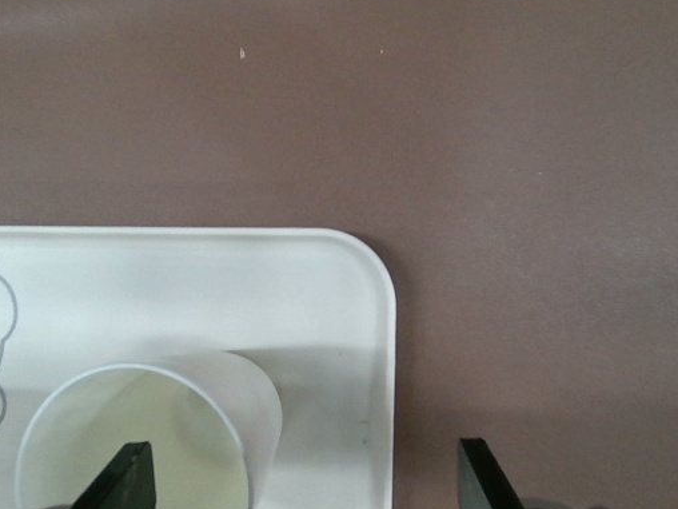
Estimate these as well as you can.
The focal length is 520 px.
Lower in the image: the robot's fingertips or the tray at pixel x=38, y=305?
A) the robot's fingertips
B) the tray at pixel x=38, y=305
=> A) the robot's fingertips
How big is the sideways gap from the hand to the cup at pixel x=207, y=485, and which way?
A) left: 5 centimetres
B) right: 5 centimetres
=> A) left: 5 centimetres
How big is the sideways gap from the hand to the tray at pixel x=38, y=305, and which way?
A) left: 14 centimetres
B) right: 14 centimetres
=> A) left: 14 centimetres
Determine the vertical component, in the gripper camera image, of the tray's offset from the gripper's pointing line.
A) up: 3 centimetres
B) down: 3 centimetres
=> A) up: 3 centimetres
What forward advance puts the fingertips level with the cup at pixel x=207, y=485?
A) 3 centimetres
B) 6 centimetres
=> B) 6 centimetres
